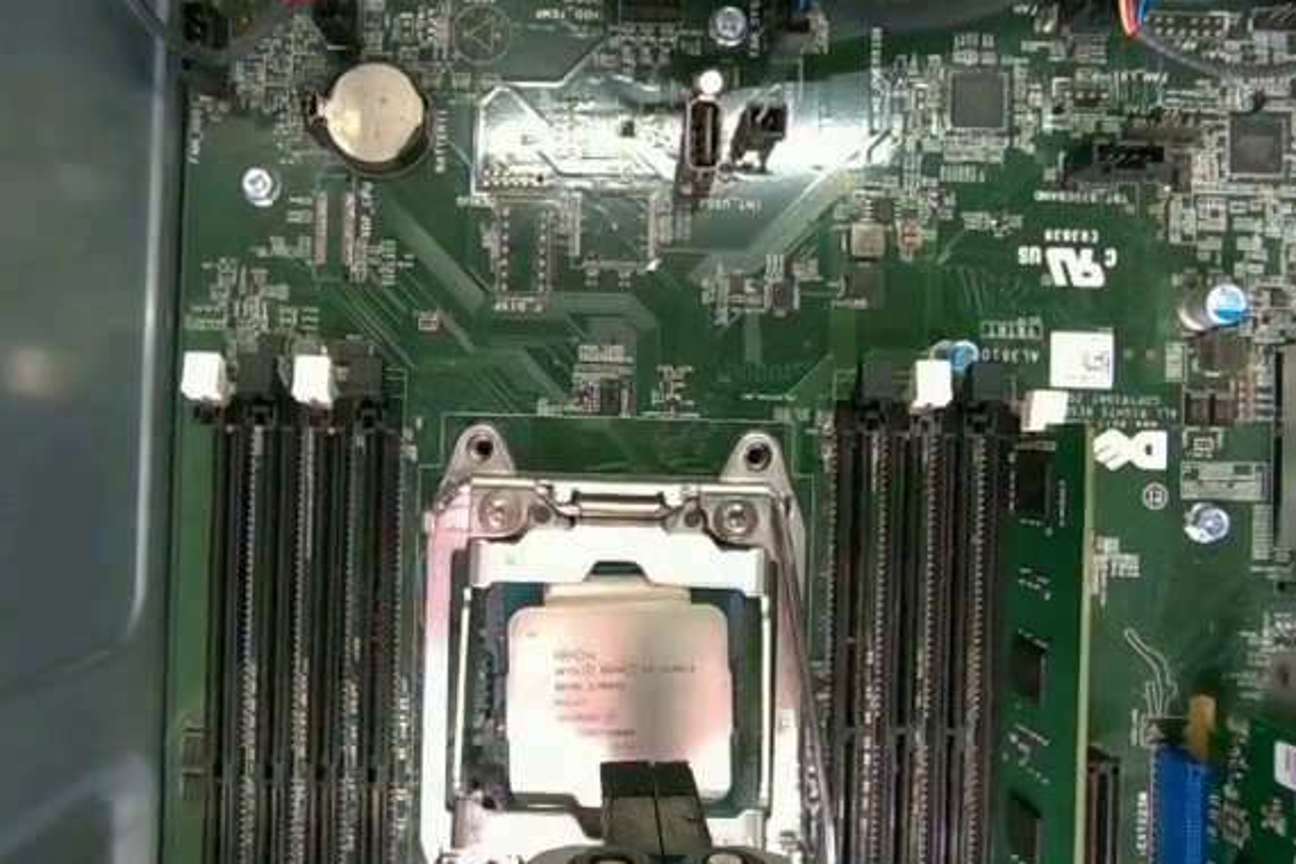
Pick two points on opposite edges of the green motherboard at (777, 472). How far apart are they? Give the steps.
True span ≈ 22.5 cm
Edges: (176, 472), (1281, 472)
Span in pixels = 1281 - 176 = 1105 px
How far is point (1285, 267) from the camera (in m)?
0.18
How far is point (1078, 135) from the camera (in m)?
0.18
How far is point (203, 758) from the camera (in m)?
0.18
